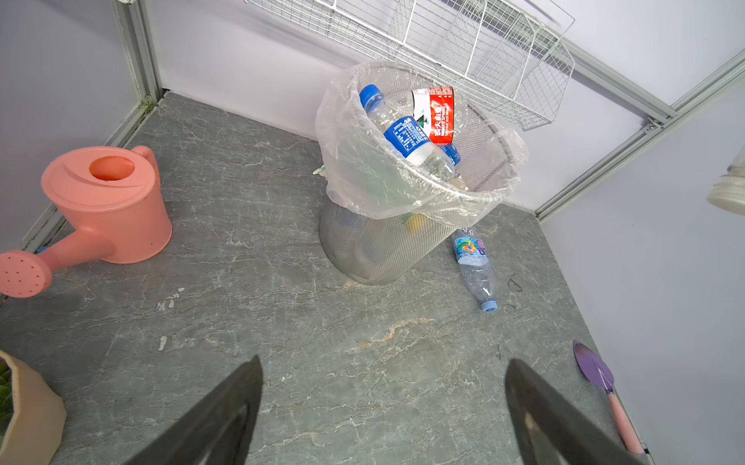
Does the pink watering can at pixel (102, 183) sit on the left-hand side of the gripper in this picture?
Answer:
yes
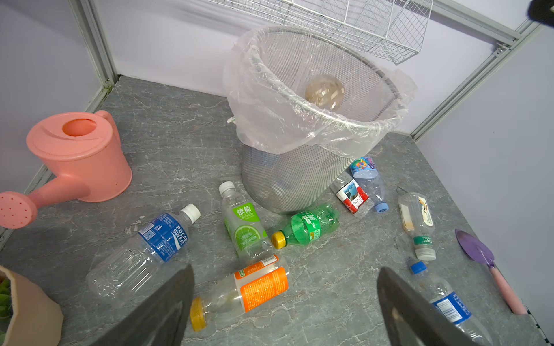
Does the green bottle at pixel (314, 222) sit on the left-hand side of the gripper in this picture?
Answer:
no
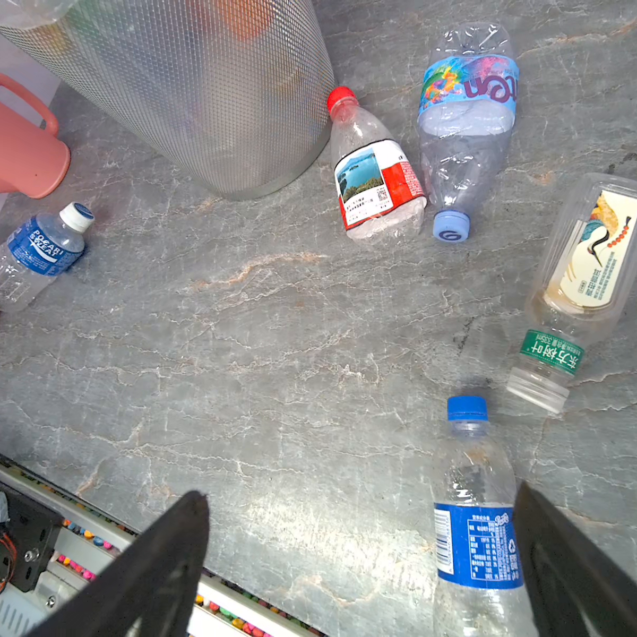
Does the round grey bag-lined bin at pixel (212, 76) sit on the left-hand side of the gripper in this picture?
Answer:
yes
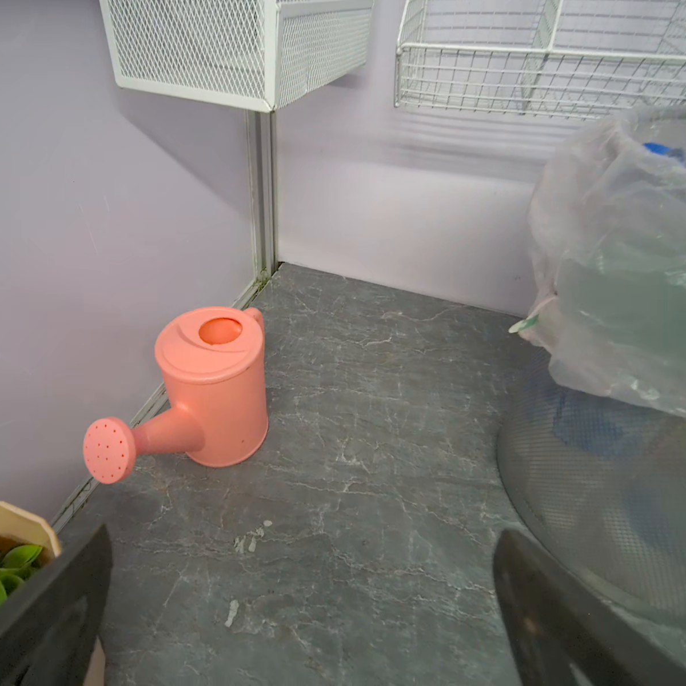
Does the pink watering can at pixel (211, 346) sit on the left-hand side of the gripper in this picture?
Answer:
yes
